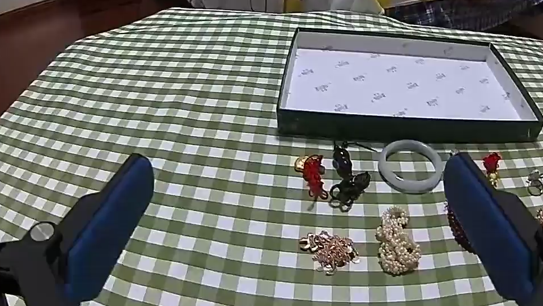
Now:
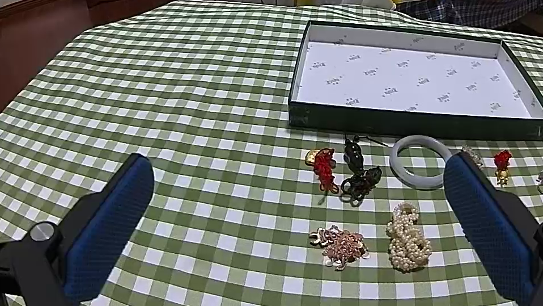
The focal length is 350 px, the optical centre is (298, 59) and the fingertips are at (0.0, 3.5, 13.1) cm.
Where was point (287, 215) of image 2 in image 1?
[277, 221]
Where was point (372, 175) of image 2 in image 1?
[360, 180]
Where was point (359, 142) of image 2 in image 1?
[347, 147]
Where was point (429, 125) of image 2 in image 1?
[417, 129]
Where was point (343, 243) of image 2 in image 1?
[332, 247]
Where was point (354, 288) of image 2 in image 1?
[345, 292]
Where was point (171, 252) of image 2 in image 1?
[164, 259]
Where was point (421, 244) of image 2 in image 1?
[411, 248]
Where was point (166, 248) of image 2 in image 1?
[160, 256]
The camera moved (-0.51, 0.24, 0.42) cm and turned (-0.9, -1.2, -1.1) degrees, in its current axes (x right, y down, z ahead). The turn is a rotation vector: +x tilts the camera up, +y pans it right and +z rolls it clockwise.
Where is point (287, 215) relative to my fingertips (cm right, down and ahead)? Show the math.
Match in image 1: (277, 221)
Lens distortion: too large to triangulate
Estimated depth ~ 28.1 cm
Right of the camera ~ -1.0 cm
Down from the camera ~ 13.4 cm
From the fingertips = (right, down, depth) - fingertips = (-1.0, 13.4, 28.1) - (0.0, 3.5, 13.1) = (-1.0, 9.9, 15.0) cm
Between the fingers? no
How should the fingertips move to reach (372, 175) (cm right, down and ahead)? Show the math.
Match in image 1: (360, 180)
Lens distortion: small
Corrected for the turn = (360, 180) rotated by (0.9, 1.2, 1.1) degrees = (365, 176)
Parallax in x = 365 - 372 = -7 px, too small to triangulate
Estimated depth ~ 30.9 cm
Right of the camera ~ 6.8 cm
Down from the camera ~ 10.7 cm
From the fingertips = (right, down, depth) - fingertips = (6.8, 10.7, 30.9) - (0.0, 3.5, 13.1) = (6.8, 7.2, 17.8) cm
Between the fingers? no
